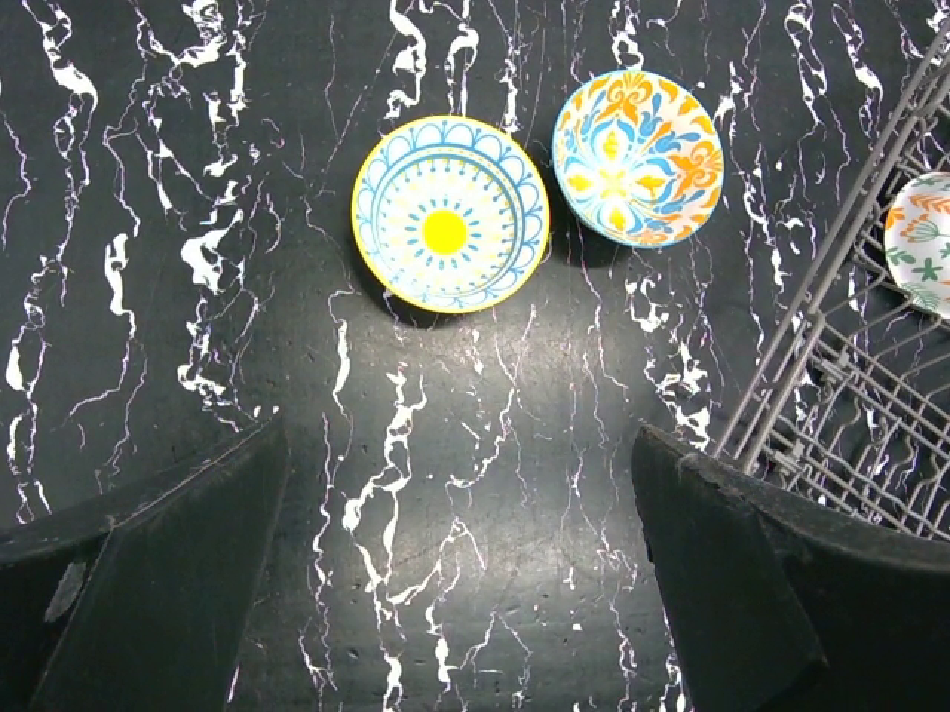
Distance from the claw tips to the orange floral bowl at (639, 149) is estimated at 351 millimeters.
